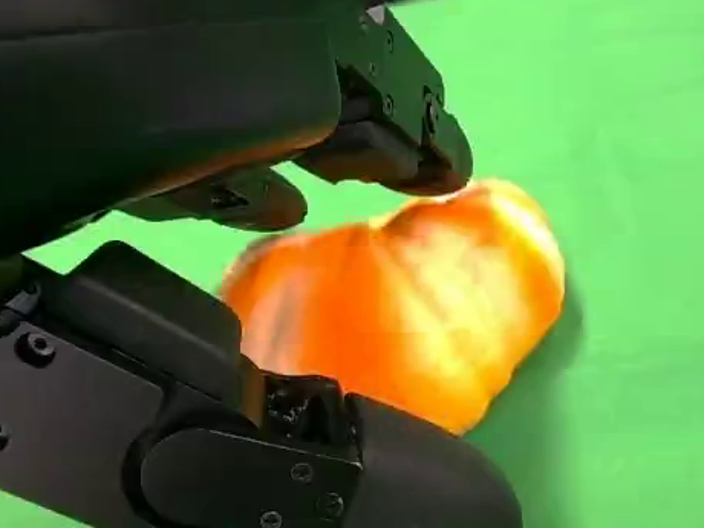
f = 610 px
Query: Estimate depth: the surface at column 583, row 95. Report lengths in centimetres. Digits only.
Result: 27
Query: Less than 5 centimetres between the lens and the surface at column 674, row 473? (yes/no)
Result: No.
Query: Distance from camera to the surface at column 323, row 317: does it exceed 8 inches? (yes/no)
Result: No.
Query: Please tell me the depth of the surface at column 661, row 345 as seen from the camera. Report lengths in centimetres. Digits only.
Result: 16
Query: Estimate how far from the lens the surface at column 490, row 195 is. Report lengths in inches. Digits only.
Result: 6
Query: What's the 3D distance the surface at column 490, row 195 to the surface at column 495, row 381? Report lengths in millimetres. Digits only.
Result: 49
